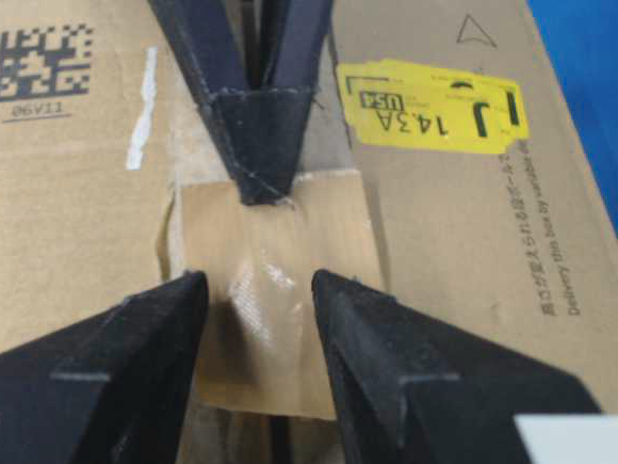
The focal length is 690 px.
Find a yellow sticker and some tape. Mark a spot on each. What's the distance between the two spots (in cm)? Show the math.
Yellow sticker: pixel (432, 107), depth: about 21.0 cm
Tape: pixel (259, 283), depth: about 16.5 cm
Difference across the image: about 7.3 cm
Depth difference = 21.0 - 16.5 = 4.5 cm
Distance = sqrt(difference across the image^2 + depth difference^2) = sqrt(7.3^2 + 4.5^2) = 8.6 cm
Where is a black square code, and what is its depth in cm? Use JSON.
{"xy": [41, 62], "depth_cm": 22.3}
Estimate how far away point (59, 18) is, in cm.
23.2
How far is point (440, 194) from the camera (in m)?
0.192
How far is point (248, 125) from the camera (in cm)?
15.4
